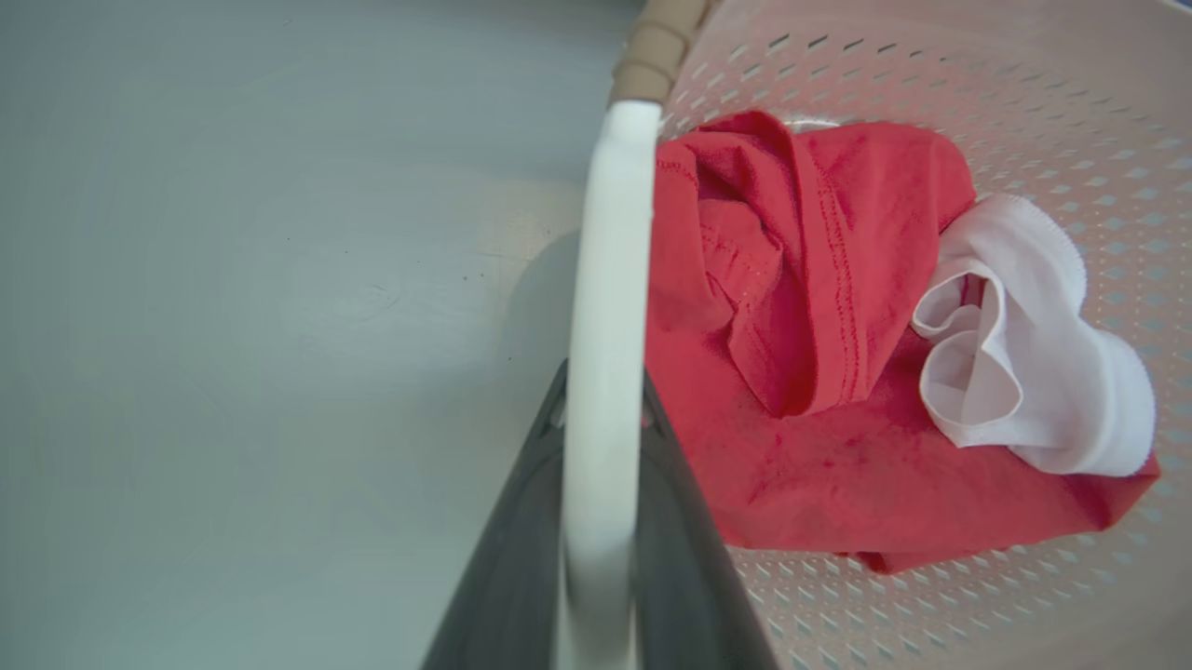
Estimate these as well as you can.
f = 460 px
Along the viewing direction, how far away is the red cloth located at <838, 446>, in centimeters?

approximately 18.5 cm

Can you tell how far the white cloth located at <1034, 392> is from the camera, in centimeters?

approximately 16.9 cm

